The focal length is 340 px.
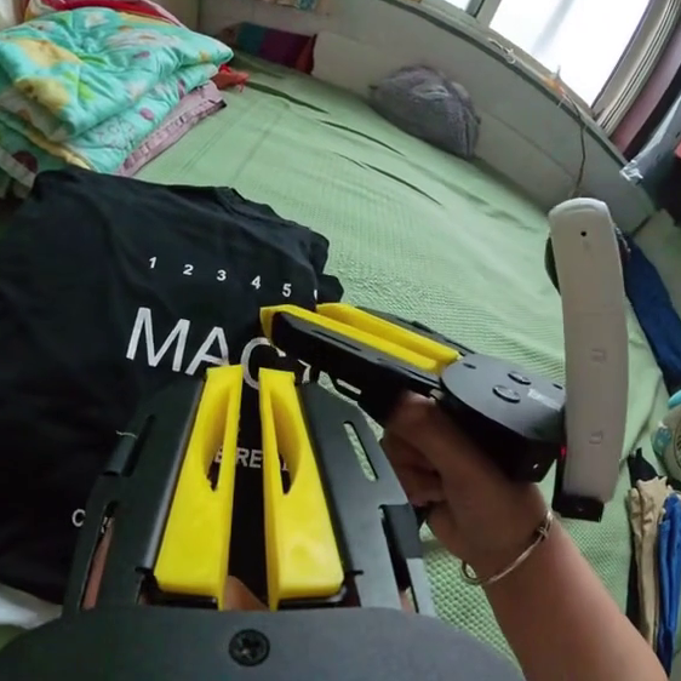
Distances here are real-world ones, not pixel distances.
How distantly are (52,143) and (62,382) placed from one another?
359 millimetres

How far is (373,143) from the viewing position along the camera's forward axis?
984mm

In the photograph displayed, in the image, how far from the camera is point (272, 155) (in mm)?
688

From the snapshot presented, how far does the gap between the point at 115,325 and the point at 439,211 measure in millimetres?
816

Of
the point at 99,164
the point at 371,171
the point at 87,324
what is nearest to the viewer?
the point at 87,324

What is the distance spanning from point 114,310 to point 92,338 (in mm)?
29

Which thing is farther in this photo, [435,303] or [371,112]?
[371,112]

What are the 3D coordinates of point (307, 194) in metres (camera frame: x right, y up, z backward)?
(-0.053, 0.279, -0.627)

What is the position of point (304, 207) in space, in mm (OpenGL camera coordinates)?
(-56, 239, -593)

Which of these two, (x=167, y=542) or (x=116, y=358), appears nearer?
(x=167, y=542)

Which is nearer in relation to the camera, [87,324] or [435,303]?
[87,324]

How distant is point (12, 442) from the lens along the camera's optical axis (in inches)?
5.59

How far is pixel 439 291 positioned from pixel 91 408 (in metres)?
0.547

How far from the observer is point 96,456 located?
17.6 cm

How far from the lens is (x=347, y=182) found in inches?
28.60

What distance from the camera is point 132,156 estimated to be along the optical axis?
46.6 cm

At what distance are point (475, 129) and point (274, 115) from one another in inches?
38.95

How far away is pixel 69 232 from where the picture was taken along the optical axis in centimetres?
22.7

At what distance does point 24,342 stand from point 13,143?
331 mm

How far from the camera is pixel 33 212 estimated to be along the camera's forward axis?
219 mm

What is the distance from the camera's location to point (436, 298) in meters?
0.575

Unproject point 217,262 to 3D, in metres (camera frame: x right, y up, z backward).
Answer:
(-0.110, 0.075, -0.297)

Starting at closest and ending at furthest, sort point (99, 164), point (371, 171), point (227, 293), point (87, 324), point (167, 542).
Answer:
1. point (167, 542)
2. point (87, 324)
3. point (227, 293)
4. point (99, 164)
5. point (371, 171)
